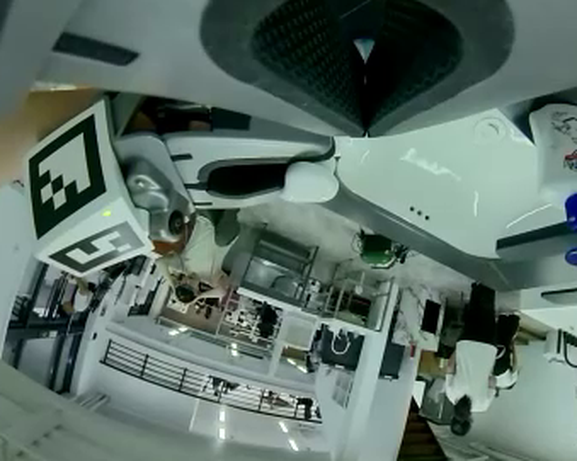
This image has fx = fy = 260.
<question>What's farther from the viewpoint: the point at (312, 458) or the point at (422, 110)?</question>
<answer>the point at (312, 458)</answer>
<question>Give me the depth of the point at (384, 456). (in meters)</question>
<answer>2.85 meters</answer>
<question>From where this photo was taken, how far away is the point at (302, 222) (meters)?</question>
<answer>2.69 meters</answer>
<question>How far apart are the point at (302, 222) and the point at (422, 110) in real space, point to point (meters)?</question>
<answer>2.61 meters</answer>
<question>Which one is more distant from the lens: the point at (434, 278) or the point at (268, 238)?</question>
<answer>the point at (268, 238)</answer>
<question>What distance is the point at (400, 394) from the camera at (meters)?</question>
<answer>3.11 meters</answer>
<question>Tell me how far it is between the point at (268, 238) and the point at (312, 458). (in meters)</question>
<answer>3.15 meters</answer>
